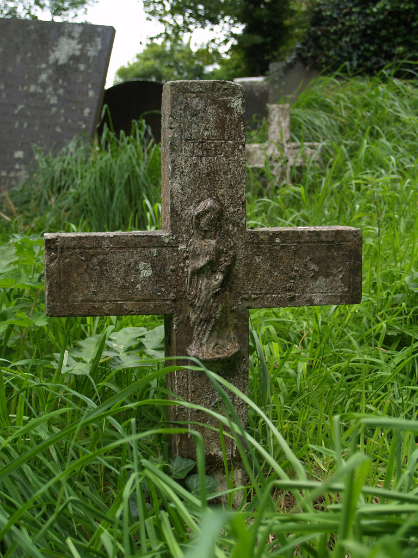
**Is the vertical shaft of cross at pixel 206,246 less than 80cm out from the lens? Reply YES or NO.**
NO

